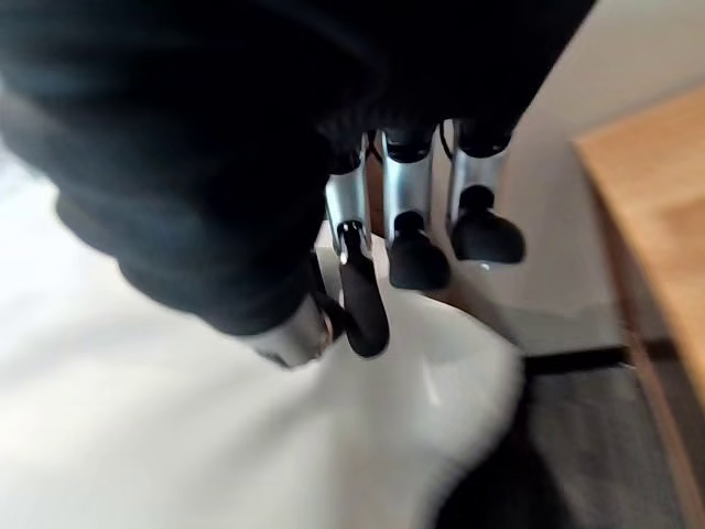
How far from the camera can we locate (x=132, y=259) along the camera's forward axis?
0.06 metres

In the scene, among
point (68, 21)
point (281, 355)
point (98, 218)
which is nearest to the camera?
point (68, 21)

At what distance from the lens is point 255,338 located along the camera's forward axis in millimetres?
86

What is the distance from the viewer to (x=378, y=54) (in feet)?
0.19

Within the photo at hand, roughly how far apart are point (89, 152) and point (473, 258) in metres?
0.12

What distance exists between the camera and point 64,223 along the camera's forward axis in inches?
2.39

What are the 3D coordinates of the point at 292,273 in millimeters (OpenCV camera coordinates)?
(-10, -2, 77)

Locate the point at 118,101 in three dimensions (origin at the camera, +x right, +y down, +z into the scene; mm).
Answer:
(-27, -22, 43)

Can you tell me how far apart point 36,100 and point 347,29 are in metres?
0.04

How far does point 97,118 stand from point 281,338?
60 millimetres

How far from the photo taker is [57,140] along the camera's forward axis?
0.05m

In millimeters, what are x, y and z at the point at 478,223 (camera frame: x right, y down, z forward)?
(53, -21, 129)

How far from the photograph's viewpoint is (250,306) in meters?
0.08

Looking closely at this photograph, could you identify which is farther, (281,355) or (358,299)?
(358,299)

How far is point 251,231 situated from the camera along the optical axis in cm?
6.2

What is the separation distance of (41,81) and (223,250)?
3.1 centimetres

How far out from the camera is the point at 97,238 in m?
0.06

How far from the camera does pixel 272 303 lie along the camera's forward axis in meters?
0.08

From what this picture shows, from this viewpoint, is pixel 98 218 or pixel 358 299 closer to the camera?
pixel 98 218

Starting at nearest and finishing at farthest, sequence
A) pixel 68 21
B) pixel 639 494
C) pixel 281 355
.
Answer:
pixel 68 21 → pixel 281 355 → pixel 639 494

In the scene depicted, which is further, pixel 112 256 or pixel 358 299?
pixel 358 299

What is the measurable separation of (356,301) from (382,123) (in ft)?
0.24
